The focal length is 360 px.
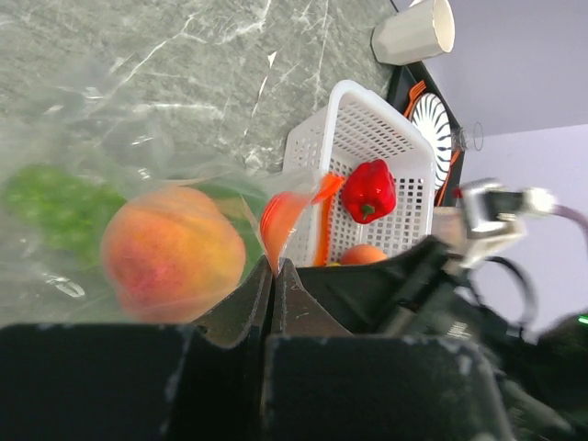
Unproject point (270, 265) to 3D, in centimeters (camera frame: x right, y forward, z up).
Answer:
(-0.8, 13.2, -1.6)

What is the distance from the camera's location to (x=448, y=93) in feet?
2.73

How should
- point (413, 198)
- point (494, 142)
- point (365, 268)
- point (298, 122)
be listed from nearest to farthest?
1. point (365, 268)
2. point (298, 122)
3. point (413, 198)
4. point (494, 142)

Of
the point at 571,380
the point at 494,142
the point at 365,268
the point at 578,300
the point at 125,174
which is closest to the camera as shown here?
the point at 571,380

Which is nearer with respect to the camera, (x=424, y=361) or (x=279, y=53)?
(x=424, y=361)

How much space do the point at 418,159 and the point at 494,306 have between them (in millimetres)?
429

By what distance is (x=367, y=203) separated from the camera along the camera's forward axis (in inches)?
19.97

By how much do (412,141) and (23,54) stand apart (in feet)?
1.44

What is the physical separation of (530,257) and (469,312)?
0.64 m

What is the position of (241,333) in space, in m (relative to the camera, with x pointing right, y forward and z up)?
(-0.010, 0.073, -0.023)

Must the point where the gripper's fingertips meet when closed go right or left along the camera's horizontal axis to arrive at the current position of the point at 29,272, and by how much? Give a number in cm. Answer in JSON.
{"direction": "left", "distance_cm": 19.8}

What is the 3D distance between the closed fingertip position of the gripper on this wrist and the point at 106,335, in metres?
0.12

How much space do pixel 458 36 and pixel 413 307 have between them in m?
0.66

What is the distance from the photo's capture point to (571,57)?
0.65 metres

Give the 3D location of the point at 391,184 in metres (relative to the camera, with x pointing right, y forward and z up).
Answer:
(0.146, 0.530, 0.057)

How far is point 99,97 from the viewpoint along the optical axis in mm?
307

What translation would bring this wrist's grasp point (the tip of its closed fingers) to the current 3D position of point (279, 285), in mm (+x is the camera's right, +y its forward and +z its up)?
(2, -38, -2)

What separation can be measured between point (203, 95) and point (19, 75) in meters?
0.16

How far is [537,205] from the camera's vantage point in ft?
0.75

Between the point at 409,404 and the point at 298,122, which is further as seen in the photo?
the point at 298,122

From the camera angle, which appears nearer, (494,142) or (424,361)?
(424,361)

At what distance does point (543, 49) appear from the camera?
65.7 cm

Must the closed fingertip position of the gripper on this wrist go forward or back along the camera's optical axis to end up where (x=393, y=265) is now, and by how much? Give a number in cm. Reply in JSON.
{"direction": "forward", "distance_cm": 10.5}

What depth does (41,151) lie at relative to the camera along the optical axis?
279 mm

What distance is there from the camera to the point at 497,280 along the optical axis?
0.78m

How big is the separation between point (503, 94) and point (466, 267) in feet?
2.37

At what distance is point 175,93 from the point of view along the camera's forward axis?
35.6 cm
